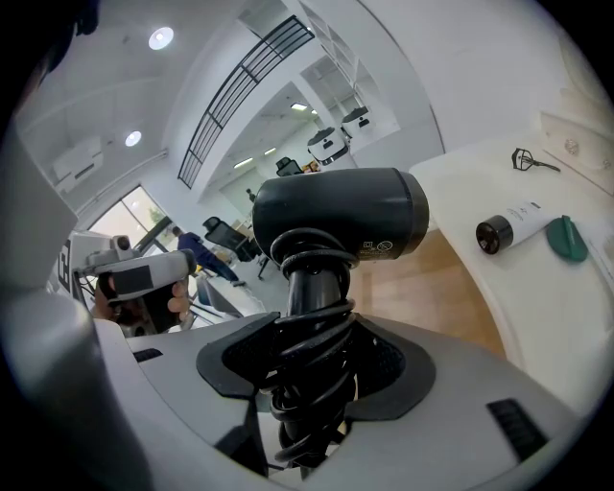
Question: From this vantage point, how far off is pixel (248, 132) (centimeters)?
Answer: 302

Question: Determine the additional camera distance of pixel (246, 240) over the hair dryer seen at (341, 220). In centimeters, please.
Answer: 153

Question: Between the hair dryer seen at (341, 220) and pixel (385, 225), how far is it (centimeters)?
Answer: 3

